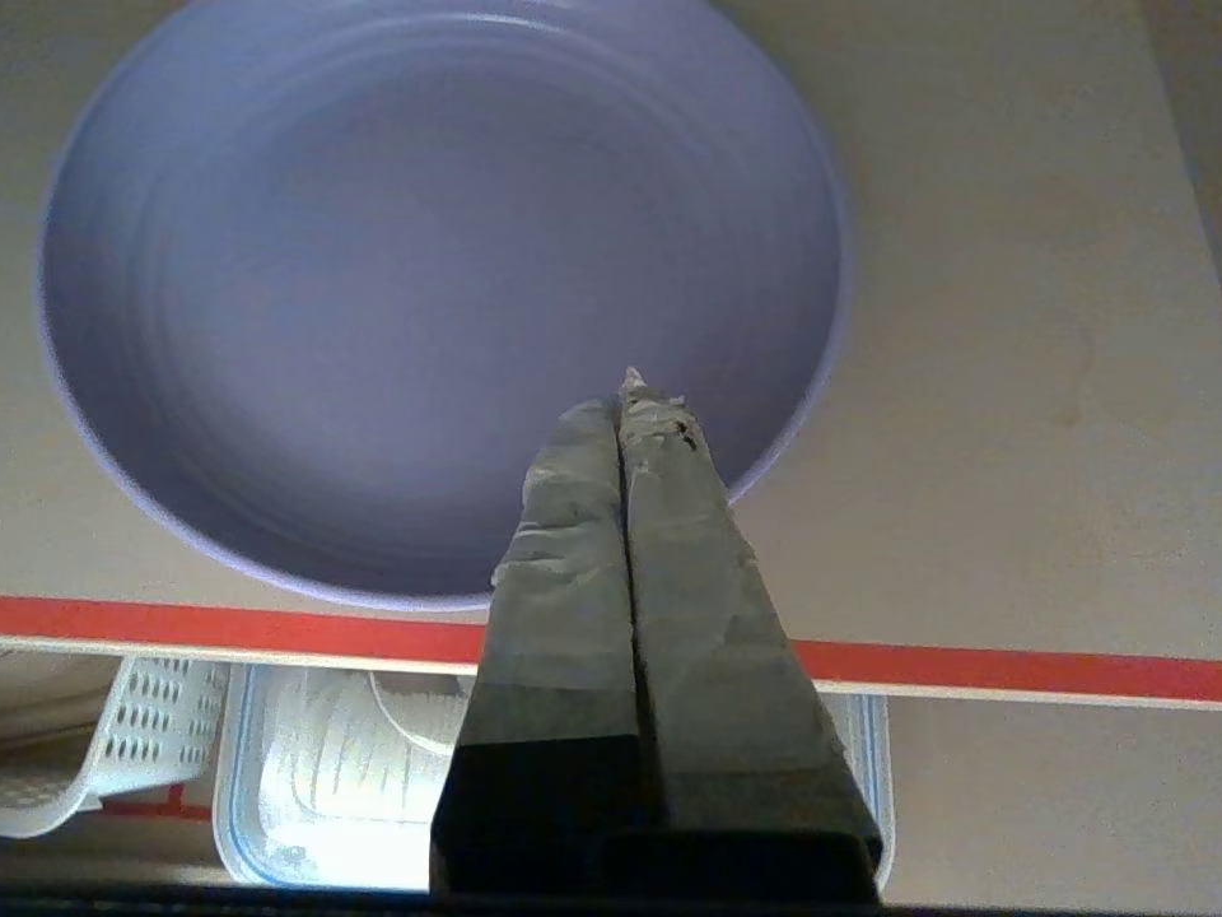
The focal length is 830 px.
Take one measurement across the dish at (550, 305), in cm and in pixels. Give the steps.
Real span: about 19.2 cm
Edges: (40, 305), (842, 305)
Apparent span = 842 - 40 = 802 px
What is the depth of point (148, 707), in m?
0.433
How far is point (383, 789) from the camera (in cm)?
36.9
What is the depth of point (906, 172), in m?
0.253
